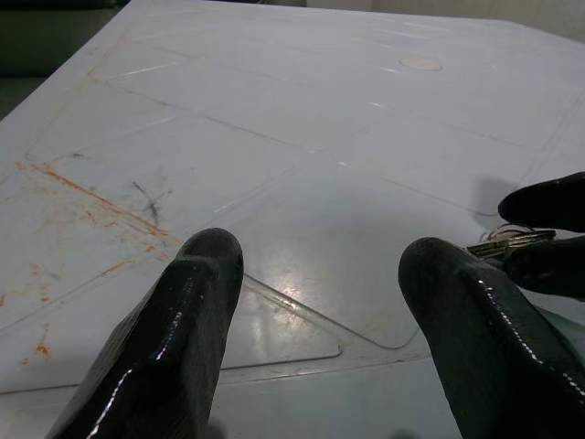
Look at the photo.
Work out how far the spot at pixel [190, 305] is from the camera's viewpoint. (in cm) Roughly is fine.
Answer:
7 cm
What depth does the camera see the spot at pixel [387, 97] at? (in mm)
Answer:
332 mm
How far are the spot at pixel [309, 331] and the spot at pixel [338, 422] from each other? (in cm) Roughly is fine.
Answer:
3 cm
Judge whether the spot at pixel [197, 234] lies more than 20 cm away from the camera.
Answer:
no
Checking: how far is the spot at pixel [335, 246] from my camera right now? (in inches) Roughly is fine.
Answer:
7 in
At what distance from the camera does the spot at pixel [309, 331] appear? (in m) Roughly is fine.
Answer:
0.13 m
